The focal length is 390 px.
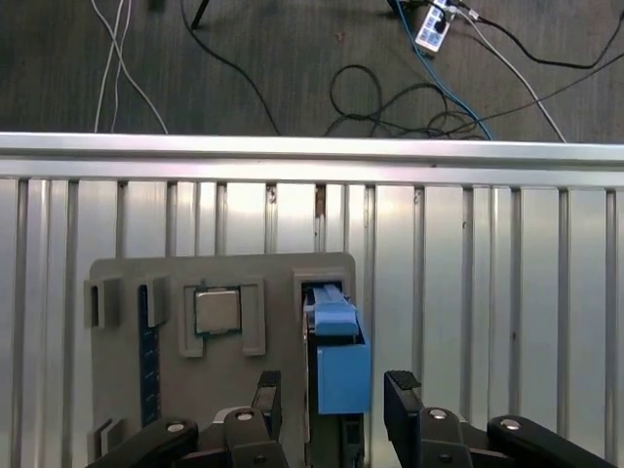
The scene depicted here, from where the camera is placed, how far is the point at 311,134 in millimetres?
1165

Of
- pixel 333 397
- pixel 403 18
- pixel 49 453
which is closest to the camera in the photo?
pixel 333 397

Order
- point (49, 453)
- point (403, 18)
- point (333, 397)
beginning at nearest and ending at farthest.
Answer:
point (333, 397), point (49, 453), point (403, 18)

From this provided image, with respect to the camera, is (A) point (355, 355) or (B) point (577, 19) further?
(B) point (577, 19)

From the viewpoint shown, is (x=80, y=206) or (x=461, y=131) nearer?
(x=80, y=206)

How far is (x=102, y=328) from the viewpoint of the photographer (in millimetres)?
300

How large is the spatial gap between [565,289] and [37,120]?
54.82 inches

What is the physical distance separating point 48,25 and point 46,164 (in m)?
1.19

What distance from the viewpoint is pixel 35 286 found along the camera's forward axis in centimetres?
30.8

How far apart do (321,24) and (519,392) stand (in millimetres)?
1162

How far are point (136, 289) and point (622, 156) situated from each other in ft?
1.30

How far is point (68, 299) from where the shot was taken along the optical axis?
309 millimetres

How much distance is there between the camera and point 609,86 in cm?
118.5

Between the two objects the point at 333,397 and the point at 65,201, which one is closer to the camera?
the point at 333,397

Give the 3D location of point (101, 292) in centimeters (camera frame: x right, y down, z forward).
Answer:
(-15.0, 3.9, 27.8)

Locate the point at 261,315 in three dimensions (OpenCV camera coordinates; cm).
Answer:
(-3.6, 5.8, 29.2)

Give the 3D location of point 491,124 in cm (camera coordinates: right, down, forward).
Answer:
(55.6, -34.8, 117.3)

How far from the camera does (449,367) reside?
1.021 feet

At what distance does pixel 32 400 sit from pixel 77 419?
3.9 cm

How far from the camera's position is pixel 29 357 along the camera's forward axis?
0.31m

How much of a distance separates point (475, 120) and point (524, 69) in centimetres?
22.5

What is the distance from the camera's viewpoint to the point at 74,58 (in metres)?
1.16

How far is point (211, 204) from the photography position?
31.2 centimetres
